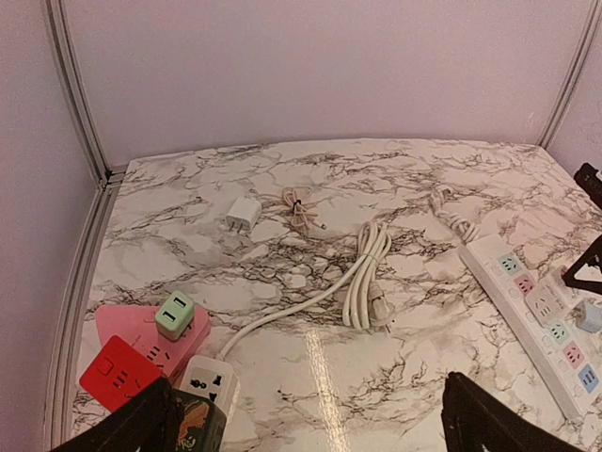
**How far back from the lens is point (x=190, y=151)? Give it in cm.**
60.3 centimetres

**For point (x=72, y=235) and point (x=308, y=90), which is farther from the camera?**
Point (x=308, y=90)

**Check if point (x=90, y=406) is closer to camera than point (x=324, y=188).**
Yes

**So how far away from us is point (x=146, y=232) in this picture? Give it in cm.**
45.0 centimetres

